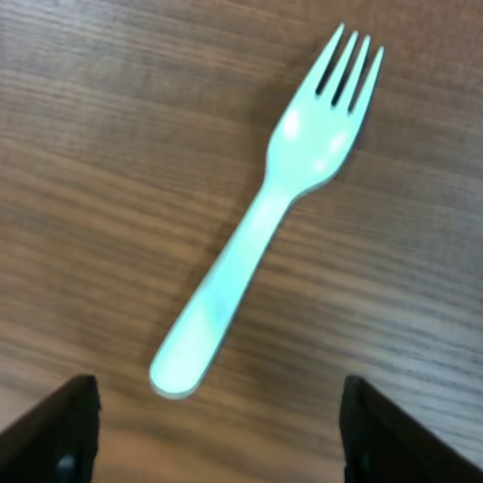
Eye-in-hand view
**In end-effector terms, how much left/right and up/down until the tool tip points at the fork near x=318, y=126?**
Along its own axes, the gripper should go toward the fork by 32 millimeters to the right and 43 millimeters up.

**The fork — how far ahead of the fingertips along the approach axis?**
The fork lies ahead of the gripper tips, along the gripper axis, by 75 millimeters.

